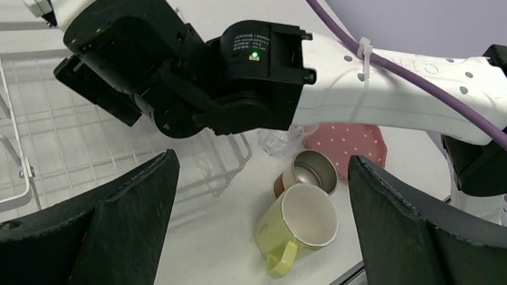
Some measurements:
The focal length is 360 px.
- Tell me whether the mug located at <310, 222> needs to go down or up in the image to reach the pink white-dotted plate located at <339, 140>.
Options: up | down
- up
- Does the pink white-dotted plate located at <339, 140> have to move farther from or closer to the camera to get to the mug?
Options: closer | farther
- closer
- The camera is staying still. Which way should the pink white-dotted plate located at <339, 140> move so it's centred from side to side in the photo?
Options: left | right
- left
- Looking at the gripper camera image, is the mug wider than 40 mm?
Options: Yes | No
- Yes
